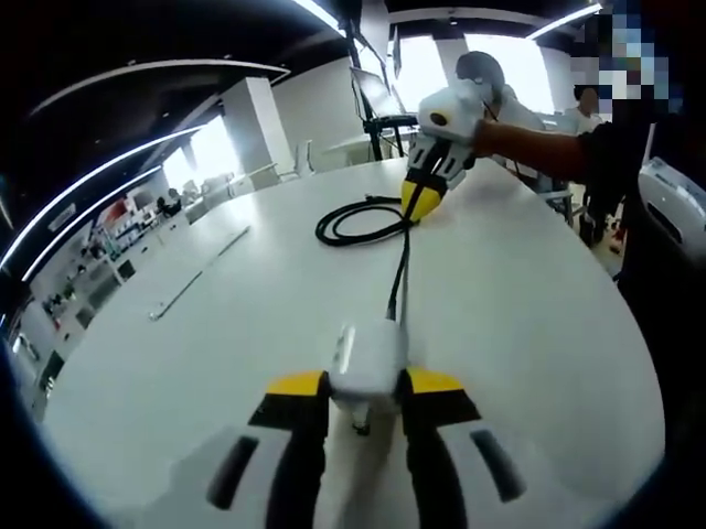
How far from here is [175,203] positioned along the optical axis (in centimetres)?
237.0

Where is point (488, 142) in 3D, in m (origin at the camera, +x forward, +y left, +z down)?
(0.275, -0.193, -0.184)

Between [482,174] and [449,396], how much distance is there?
1.566ft

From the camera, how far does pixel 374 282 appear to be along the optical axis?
0.220 meters

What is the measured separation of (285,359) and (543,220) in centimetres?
33.1

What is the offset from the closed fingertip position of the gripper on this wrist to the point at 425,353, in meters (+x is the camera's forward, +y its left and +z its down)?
(0.020, -0.047, 0.008)

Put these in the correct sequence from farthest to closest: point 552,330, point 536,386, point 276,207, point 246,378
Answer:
point 276,207, point 246,378, point 552,330, point 536,386

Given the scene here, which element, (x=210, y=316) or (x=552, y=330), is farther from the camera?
(x=210, y=316)

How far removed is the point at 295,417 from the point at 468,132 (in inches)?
12.59

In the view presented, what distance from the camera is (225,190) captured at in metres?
2.281

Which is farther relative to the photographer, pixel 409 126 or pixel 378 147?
pixel 378 147

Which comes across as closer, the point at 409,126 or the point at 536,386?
the point at 536,386

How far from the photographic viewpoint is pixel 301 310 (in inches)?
8.38

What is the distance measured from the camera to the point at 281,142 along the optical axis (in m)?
3.916

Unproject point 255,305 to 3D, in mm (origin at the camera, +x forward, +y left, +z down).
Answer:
(236, 114, 44)

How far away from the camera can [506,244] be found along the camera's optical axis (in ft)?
0.702

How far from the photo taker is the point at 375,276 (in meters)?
0.229

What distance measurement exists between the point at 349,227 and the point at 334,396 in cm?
26.8

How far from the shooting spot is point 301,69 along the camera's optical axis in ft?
11.428

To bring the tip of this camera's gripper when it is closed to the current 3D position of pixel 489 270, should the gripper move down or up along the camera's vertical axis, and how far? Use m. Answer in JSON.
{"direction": "up", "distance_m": 0.046}

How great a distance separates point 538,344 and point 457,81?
310 millimetres

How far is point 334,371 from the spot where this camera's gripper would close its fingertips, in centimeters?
2.0

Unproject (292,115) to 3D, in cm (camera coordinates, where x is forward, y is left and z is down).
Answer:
(397.6, 137.9, -312.4)

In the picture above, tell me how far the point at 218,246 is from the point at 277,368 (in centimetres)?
39.7

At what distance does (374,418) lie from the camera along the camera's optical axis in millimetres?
115

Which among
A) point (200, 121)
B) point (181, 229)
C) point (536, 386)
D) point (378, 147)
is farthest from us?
point (200, 121)

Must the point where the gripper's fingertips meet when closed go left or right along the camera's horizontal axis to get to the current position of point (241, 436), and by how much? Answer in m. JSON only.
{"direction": "left", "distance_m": 0.034}
